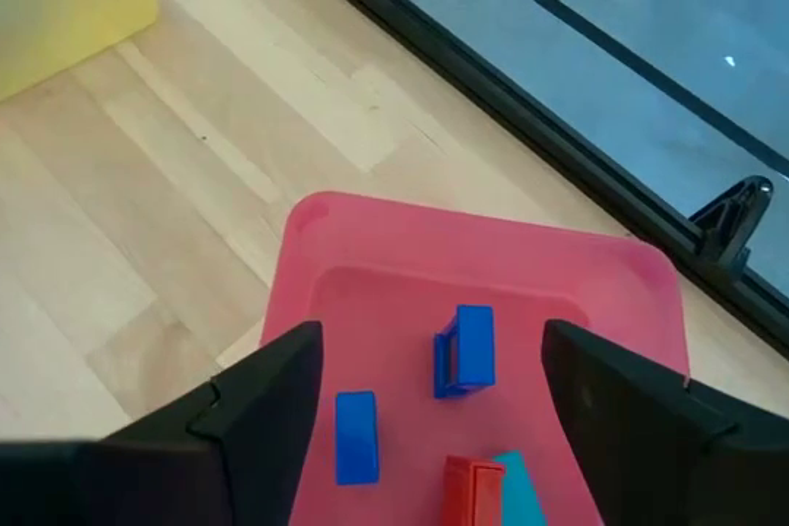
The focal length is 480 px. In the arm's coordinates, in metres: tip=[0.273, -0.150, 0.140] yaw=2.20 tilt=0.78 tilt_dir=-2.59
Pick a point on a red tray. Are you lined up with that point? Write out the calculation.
Red tray: pixel (366, 250)
Where the gripper would land if lowered straight down: (391, 415)
Error right in the picture ~ -0.016 m
Error up in the picture ~ 0.088 m
Picture right, in the arm's axes = (cos(yaw), sin(yaw)) = (cos(2.20), sin(2.20)) = (-0.589, 0.808)
Picture up, in the arm's axes = (-sin(yaw), cos(yaw)) = (-0.808, -0.589)
Move = error right * picture right + error up * picture up = -0.016 * (-0.589, 0.808) + 0.088 * (-0.808, -0.589) = (-0.062, -0.065) m
New position = tip + move = (0.273, -0.150) + (-0.062, -0.065) = (0.211, -0.215) m
Distance to move = sqrt((-0.062)**2 + (-0.065)**2) = 0.090 m
Lined up (within 0.02 m)? 0.090 >= 0.02, so no
